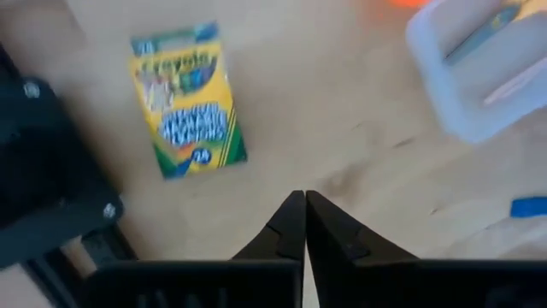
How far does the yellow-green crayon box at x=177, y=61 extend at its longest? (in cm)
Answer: 11.6 centimetres
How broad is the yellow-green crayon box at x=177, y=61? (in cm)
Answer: 6.7 centimetres
